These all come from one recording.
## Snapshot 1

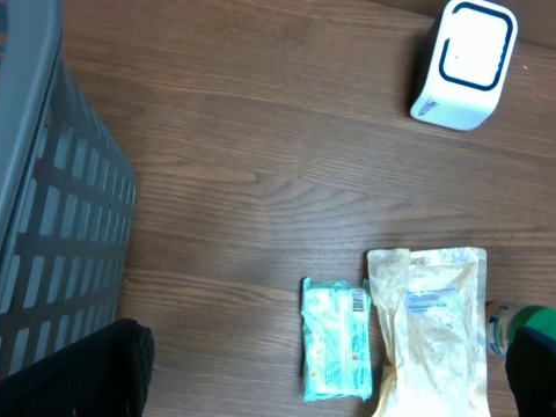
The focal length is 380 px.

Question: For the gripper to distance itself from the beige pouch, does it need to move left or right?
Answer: left

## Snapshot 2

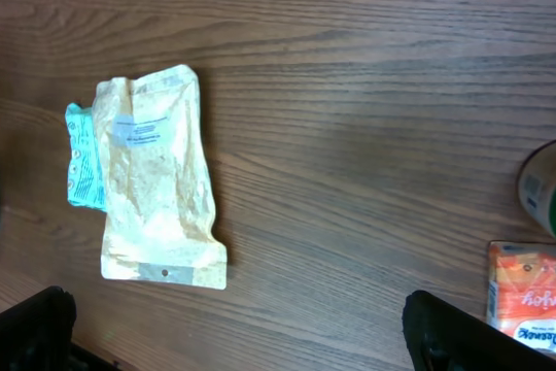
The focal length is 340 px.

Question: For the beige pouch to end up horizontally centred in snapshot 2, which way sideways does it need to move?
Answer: right

